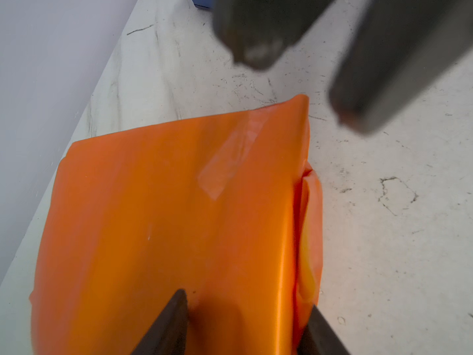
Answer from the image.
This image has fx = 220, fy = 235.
left/right distance from the fingertips to the paper @ (x=171, y=222)
I need it in centimeters. Count right as positive. -3.7
What's the forward offset of the paper @ (x=171, y=222) from the fingertips along the tool axis in centimeters? 3.1
